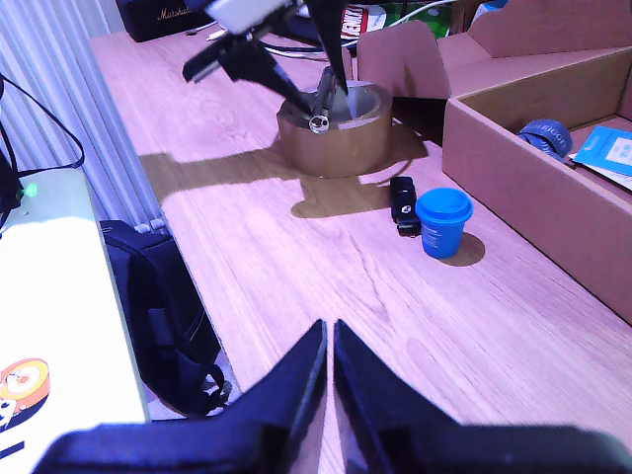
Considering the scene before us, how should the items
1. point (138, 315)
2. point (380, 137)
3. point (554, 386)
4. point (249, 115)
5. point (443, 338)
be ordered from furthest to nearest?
1. point (138, 315)
2. point (249, 115)
3. point (380, 137)
4. point (443, 338)
5. point (554, 386)

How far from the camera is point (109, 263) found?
0.37m

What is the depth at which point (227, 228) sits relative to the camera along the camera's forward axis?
37.5 centimetres

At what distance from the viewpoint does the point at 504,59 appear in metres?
0.56

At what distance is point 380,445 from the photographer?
0.07 metres

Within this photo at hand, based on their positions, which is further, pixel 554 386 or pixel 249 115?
pixel 249 115

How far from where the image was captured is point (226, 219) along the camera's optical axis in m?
0.39

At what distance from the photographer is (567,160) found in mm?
398

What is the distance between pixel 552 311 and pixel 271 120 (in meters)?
0.36

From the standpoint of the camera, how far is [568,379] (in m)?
0.24

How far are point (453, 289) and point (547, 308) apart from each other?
2.22 inches

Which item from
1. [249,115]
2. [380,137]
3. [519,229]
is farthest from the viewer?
[249,115]

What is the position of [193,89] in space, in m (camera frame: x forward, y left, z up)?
(0.620, 0.177, 0.203)

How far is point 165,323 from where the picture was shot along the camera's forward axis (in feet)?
3.35

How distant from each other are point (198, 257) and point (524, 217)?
24.4cm

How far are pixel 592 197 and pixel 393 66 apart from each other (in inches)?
9.73

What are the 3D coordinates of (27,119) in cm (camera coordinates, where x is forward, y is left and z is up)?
(101.1, 66.1, 26.3)

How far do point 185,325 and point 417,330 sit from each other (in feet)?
2.88

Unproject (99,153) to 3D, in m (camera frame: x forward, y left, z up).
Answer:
(1.136, 0.560, 0.210)

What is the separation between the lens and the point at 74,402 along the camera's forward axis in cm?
26.4

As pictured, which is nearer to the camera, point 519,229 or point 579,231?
point 579,231

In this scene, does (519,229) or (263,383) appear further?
(519,229)

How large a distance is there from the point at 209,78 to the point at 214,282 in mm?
421
